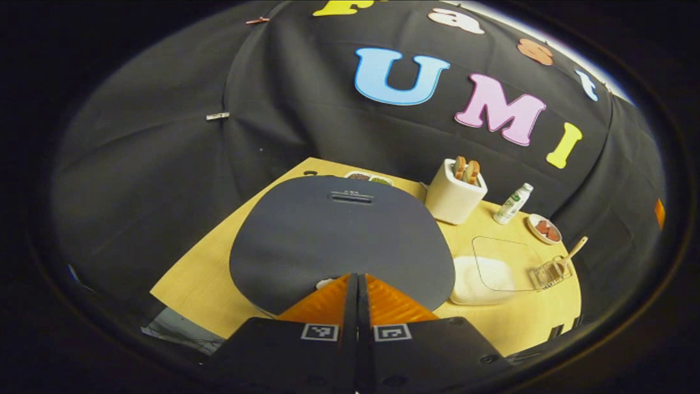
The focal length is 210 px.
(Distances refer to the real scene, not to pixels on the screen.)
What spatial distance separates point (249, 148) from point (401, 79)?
0.77 metres

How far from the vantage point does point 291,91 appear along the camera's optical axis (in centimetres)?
70.3

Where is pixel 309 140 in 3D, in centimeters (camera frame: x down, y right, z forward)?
(-27.7, -17.4, 83.9)

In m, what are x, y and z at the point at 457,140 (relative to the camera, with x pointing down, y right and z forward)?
(-0.259, 0.422, 0.706)

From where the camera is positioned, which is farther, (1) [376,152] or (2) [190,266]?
(1) [376,152]

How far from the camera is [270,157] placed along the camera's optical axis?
3.074 feet

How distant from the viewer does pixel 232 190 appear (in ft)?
3.49

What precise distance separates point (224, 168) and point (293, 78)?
2.097 ft

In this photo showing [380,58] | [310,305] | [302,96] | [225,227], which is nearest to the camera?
[310,305]

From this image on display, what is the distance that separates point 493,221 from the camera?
0.61 metres

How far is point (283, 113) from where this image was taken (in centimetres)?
77.5

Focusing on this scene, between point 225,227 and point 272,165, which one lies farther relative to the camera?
point 272,165

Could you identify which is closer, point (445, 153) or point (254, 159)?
point (445, 153)

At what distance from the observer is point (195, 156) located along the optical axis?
2.460 ft

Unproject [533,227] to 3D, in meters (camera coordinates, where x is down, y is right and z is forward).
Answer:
(0.142, 0.757, 0.589)

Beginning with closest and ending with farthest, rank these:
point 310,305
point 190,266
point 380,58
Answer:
point 310,305, point 190,266, point 380,58

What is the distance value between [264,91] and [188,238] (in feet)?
3.10

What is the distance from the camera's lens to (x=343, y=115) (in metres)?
0.74

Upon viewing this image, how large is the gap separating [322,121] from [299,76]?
0.780 feet

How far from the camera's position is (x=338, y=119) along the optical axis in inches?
29.80

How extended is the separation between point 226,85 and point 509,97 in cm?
120.6

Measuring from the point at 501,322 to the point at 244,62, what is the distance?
133.3 cm

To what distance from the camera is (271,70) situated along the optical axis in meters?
0.64
